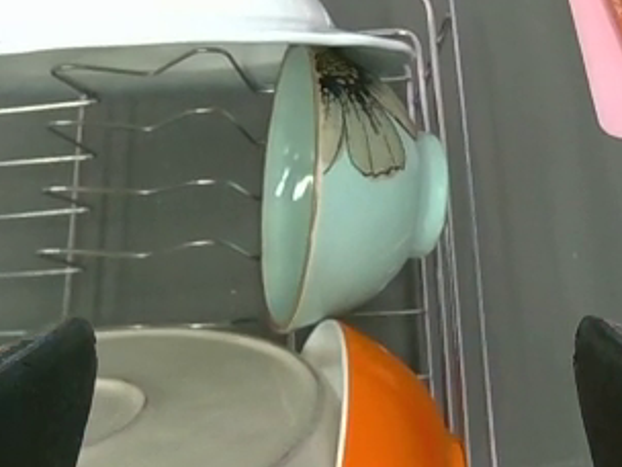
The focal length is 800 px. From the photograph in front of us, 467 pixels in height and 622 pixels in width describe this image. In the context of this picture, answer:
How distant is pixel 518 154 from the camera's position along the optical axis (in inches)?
16.24

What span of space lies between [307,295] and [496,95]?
0.632ft

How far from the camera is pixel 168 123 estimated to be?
440 millimetres

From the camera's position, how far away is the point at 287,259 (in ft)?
1.20

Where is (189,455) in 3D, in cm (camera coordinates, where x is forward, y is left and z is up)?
(24.0, 3.6, -6.6)

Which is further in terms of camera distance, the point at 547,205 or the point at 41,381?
the point at 547,205

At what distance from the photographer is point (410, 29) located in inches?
17.48

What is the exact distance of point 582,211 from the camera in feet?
1.31

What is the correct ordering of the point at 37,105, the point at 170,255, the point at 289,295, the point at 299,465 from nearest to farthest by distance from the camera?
the point at 299,465 → the point at 289,295 → the point at 170,255 → the point at 37,105

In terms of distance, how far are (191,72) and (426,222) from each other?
0.486 ft

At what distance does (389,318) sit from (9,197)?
218 millimetres

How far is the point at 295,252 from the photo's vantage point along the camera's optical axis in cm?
36.0

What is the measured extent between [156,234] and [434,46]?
0.582ft

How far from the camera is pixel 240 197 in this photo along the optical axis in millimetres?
424

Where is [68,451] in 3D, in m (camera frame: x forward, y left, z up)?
(0.137, 0.041, -0.037)

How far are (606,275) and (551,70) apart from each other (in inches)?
4.55

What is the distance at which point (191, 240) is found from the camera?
42.0cm

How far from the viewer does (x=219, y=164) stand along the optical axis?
43.2 cm

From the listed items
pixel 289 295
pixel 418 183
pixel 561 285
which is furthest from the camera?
pixel 561 285

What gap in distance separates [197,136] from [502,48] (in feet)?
0.57

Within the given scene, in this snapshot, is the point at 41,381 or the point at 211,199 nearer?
the point at 41,381

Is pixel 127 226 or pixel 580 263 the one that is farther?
pixel 127 226

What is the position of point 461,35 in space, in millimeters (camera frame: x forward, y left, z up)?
(439, -83, 109)
